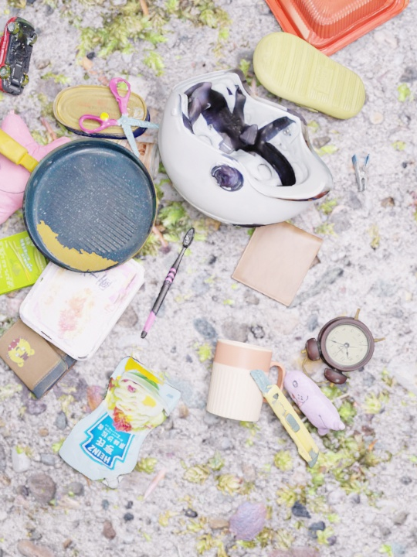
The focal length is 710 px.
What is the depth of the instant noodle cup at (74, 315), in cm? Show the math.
Edges: (134, 259), (67, 355)
Actual size: about 17.8 cm
Size in the image = sqrt((134 - 67)^2 + (355 - 259)^2) = 117 px
Distance from the camera = focal length * actual size / size in the image = 710 * 17.8 / 117 = 108.0 cm
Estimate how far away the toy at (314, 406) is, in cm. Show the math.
Edges: (287, 371), (336, 430)
Actual size: about 11.0 cm
Size in the image = sqrt((336 - 287)^2 + (430 - 371)^2) = 77 px
Distance from the camera = focal length * actual size / size in the image = 710 * 11.0 / 77 = 101.4 cm
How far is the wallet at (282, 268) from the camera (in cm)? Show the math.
Edges: (293, 225), (259, 292)
Actual size: about 11.5 cm
Size in the image = sqrt((293 - 259)^2 + (292 - 225)^2) = 75 px
Distance from the camera = focal length * actual size / size in the image = 710 * 11.5 / 75 = 108.9 cm
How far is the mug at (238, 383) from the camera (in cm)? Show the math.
Edges: (253, 344), (237, 420)
Actual size: about 11.4 cm
Size in the image = sqrt((253 - 237)^2 + (420 - 344)^2) = 78 px
Distance from the camera = focal length * actual size / size in the image = 710 * 11.4 / 78 = 103.8 cm
